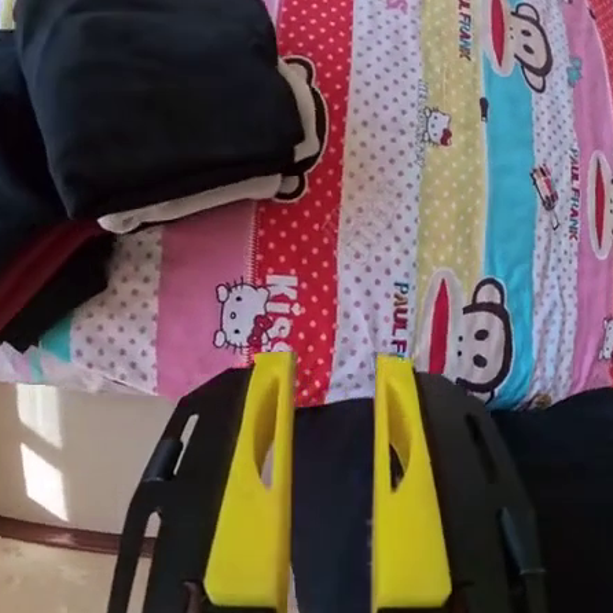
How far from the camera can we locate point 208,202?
1.431 ft

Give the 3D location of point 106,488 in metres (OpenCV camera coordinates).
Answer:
(-0.792, 0.672, 1.281)

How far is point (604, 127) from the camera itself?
633 millimetres

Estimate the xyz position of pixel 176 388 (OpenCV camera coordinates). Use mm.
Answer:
(-183, 110, 519)

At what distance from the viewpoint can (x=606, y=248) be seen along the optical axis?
25.05 inches

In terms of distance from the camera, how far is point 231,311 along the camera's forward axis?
1.734 feet

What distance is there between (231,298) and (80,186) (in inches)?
10.52

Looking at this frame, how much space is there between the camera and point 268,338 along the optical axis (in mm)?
534

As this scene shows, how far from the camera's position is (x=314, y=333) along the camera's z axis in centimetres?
54.2

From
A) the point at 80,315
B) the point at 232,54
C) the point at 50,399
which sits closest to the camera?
the point at 232,54

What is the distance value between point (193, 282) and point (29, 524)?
148.5 cm

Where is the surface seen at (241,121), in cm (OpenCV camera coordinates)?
(-6.4, -17.9, 35.4)

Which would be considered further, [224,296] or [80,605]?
[80,605]

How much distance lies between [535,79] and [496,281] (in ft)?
1.41

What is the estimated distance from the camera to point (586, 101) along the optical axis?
2.057 feet

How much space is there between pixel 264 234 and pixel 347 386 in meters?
0.25

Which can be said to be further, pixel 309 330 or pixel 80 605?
pixel 80 605

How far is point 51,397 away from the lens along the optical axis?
49.23 inches

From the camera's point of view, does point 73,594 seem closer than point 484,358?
No

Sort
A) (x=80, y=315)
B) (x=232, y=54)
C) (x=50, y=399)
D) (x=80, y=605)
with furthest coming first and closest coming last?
(x=50, y=399)
(x=80, y=605)
(x=80, y=315)
(x=232, y=54)

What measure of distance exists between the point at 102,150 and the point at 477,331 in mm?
561

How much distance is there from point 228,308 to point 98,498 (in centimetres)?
126.0

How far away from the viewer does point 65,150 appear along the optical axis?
0.28m
